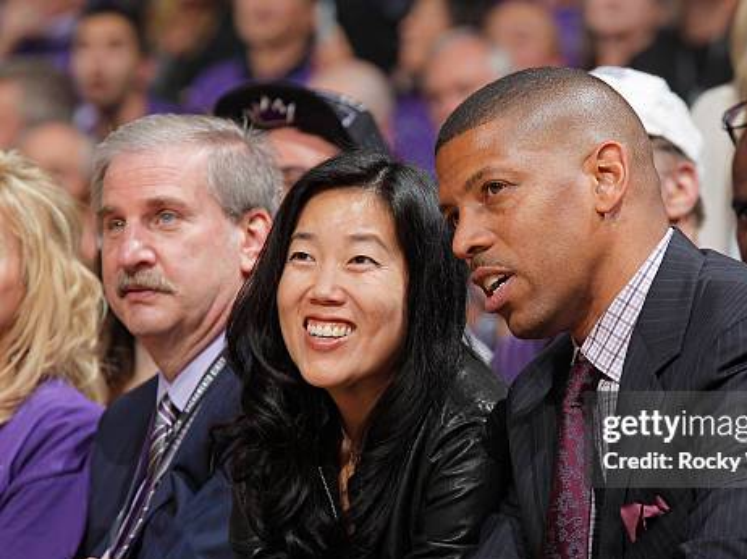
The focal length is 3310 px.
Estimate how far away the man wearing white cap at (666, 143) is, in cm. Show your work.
Edges: (601, 67), (697, 244)
Physical size ~ 39.9 cm
Apparent size = sqrt((697 - 601)**2 + (244 - 67)**2) = 201 px
Distance = focal length * physical size / apparent size = 3310 * 39.9 / 201 = 657.1 cm
